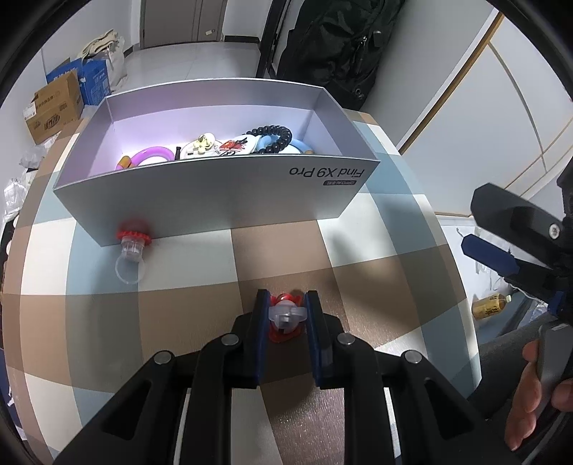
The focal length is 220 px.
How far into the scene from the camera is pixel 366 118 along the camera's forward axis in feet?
0.87

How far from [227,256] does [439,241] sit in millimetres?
203

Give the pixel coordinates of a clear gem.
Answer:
(286, 316)

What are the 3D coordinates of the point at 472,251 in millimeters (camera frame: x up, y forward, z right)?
(-6, 131, 151)

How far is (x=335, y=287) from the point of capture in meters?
0.14

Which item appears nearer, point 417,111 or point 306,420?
point 306,420

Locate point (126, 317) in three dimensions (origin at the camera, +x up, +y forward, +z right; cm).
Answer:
(-4.3, 10.0, -9.4)

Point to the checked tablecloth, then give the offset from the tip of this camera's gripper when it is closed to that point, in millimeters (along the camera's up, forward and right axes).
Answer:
(178, 315), offset (-6, -20, -60)

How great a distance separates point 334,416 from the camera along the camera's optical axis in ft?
0.33

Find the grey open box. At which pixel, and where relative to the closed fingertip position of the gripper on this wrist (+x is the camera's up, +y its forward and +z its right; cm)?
(214, 193), offset (6.0, -2.4, -3.6)

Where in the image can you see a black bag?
[340,47]

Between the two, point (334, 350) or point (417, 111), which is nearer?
point (334, 350)

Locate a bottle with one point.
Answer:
(489, 304)

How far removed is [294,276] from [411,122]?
36.6 cm

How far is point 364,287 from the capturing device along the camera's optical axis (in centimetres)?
14.6

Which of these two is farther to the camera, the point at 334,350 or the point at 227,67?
the point at 227,67

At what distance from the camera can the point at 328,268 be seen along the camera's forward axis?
0.481 feet

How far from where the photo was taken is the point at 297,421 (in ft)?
0.32

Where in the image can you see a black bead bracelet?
(282, 139)

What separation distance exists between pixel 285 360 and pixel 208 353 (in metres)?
0.06

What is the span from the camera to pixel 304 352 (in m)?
0.12

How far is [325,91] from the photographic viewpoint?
148 millimetres

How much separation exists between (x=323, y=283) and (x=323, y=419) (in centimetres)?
8.9
